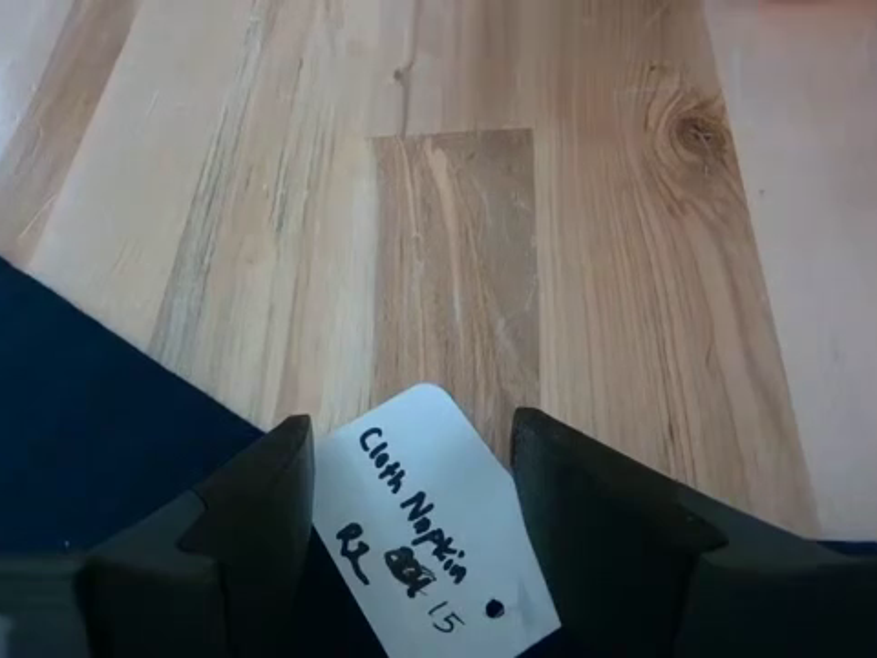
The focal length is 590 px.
<question>What's the spacing between the jaw tips and the white tag located at (432, 521)? Answer in cm. Just the number.</question>
<answer>1.6</answer>
